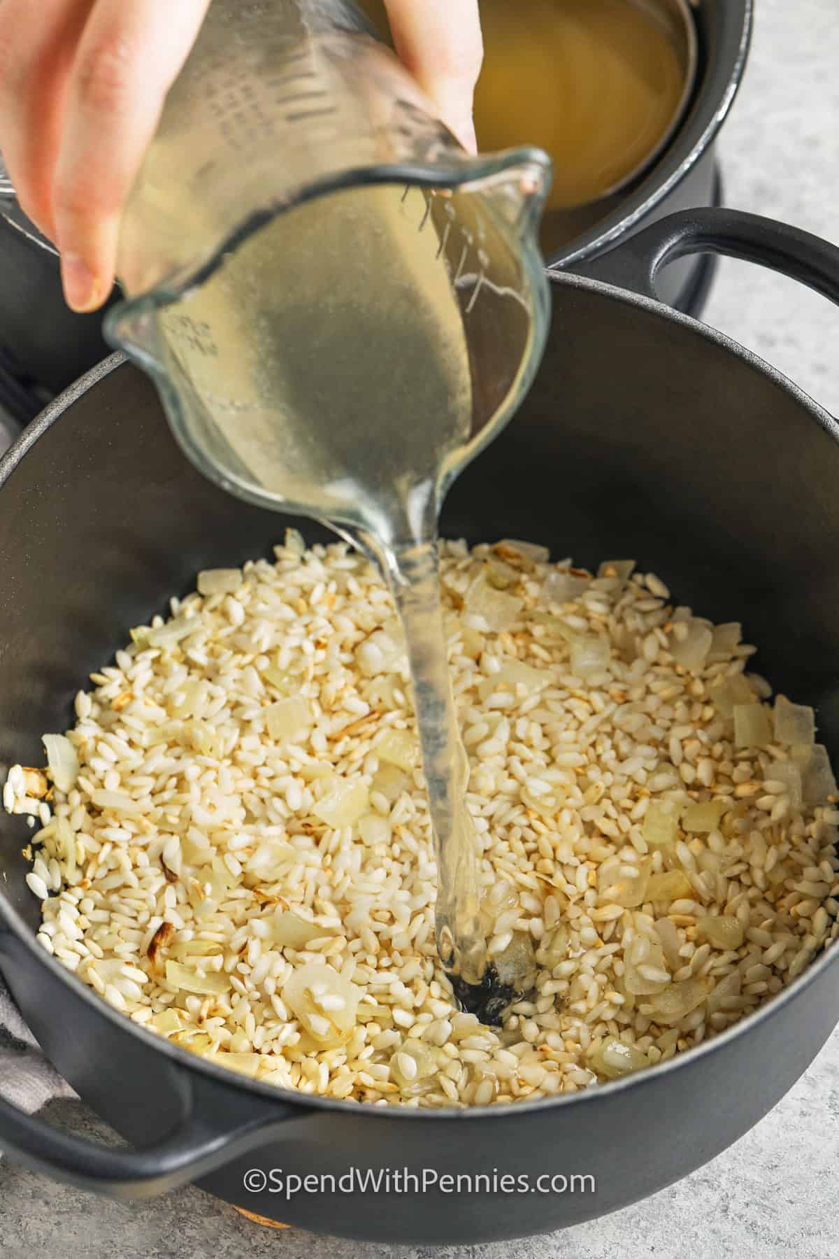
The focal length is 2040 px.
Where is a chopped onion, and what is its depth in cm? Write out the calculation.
Location: (322, 1002)
Opposite edges: (300, 966), (345, 1040)
Size in the image = sqrt((345 - 300)**2 + (1040 - 966)**2) = 87 px
Actual size ~ 2.1 cm
Distance from the camera = focal length * actual size / size in the image = 2040 * 2.1 / 87 = 49.2 cm
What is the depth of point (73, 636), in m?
0.553
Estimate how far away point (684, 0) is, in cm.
60.8
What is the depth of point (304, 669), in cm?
56.2
